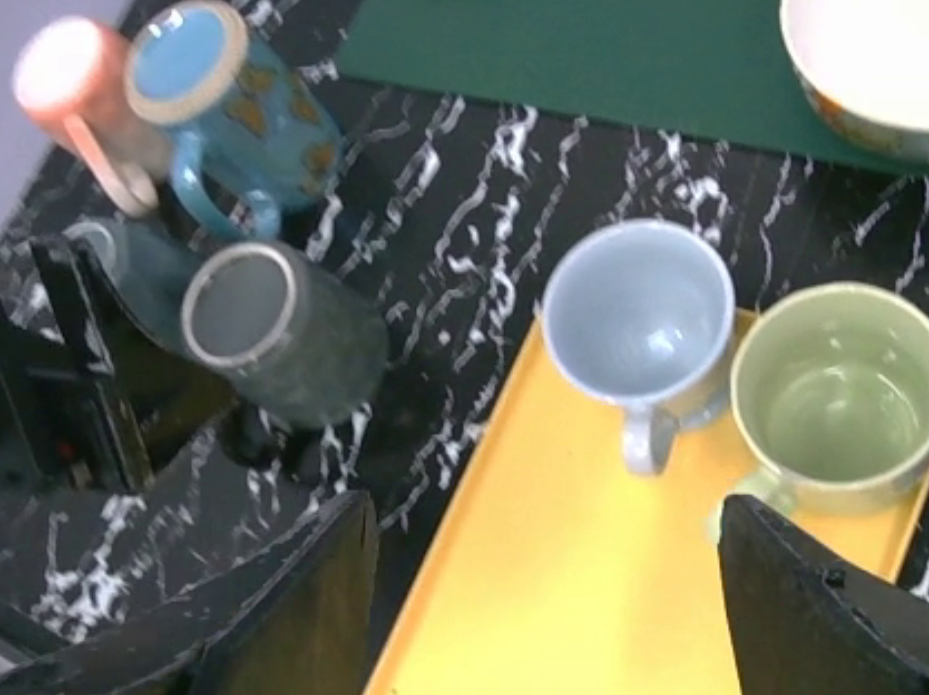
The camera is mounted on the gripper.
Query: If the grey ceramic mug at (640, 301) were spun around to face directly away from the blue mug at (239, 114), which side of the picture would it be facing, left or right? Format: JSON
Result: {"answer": "right"}
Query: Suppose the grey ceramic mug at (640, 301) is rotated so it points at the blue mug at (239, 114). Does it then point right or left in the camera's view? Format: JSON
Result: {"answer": "left"}
